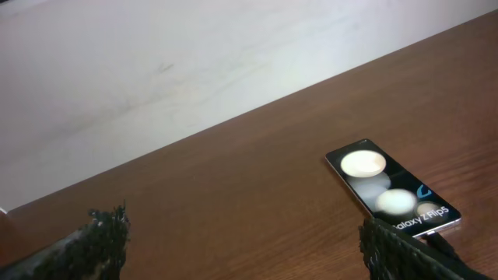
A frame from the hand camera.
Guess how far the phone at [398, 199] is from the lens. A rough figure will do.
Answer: around 28 cm
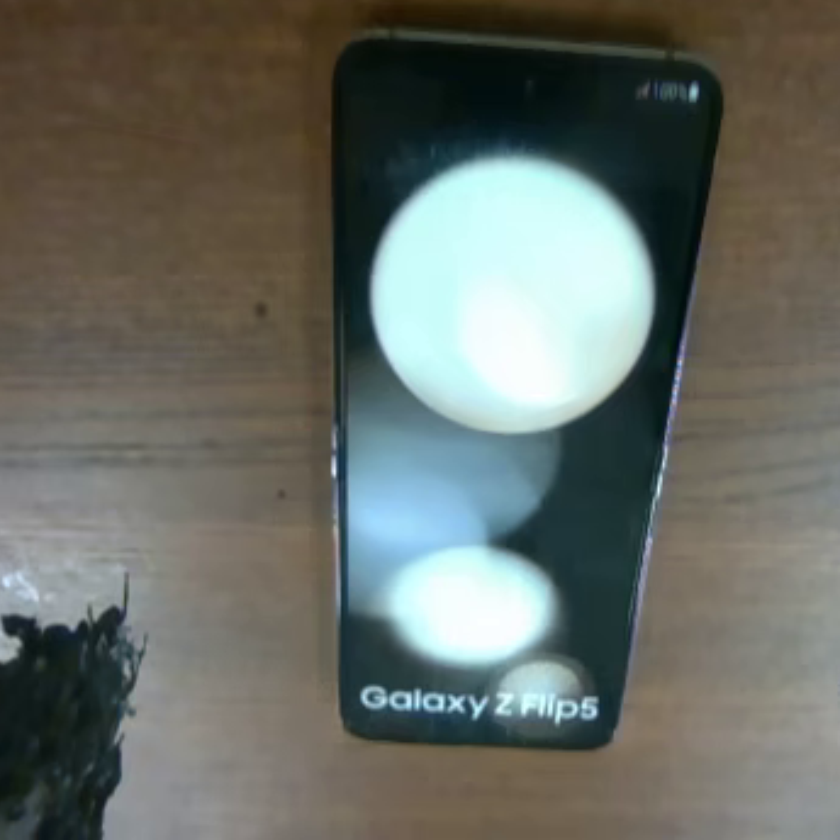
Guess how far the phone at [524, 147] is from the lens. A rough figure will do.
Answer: around 15 cm
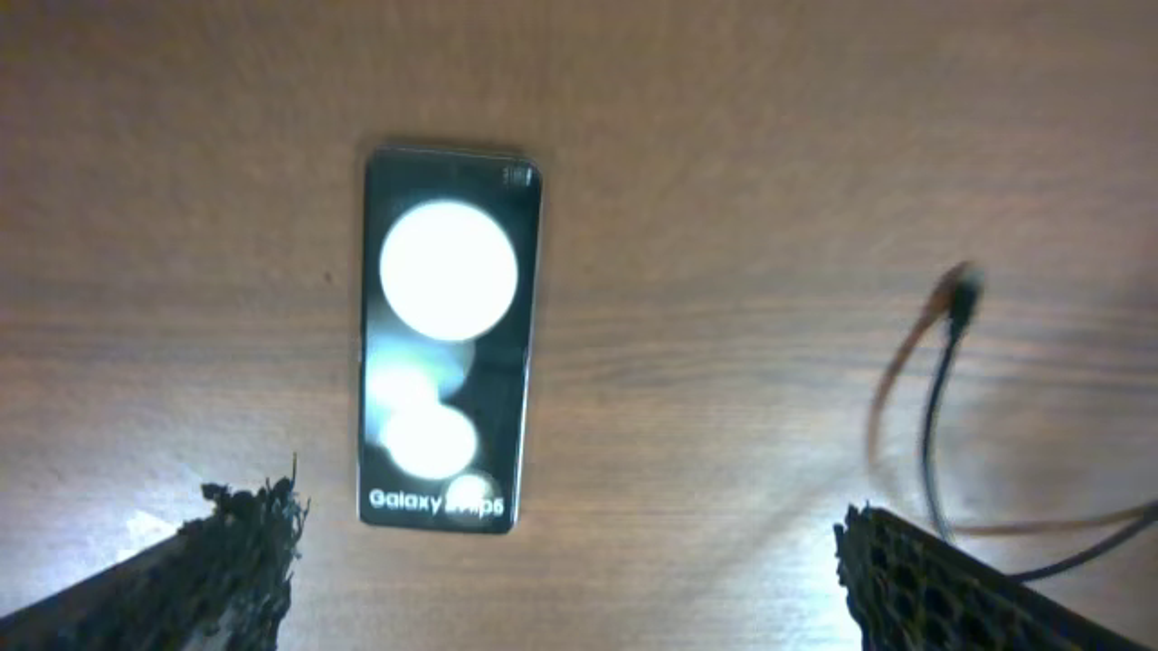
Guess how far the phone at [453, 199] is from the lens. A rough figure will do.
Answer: around 24 cm
